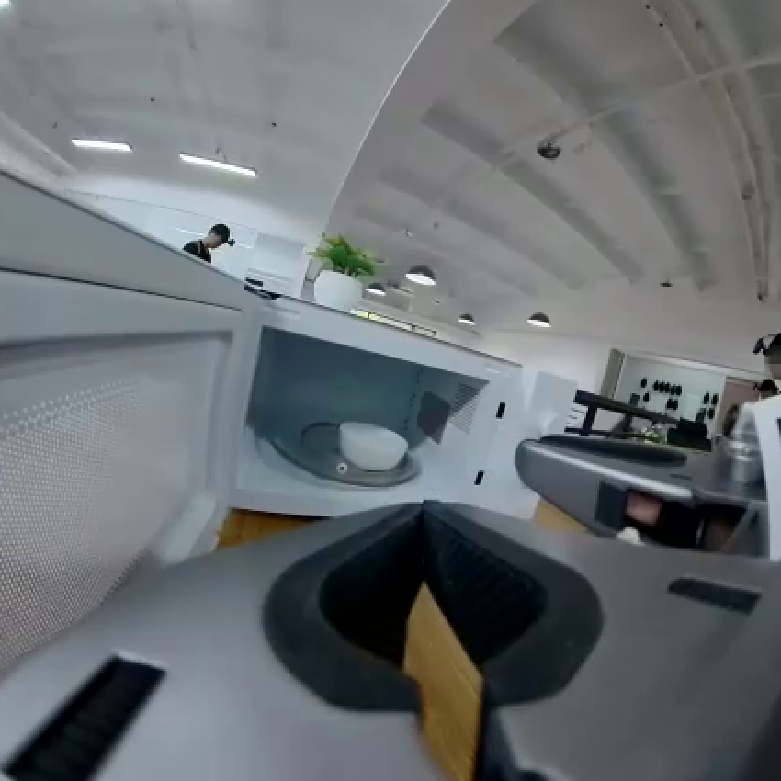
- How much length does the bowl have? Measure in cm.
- about 9.4 cm
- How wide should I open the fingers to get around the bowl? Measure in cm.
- about 5.9 cm
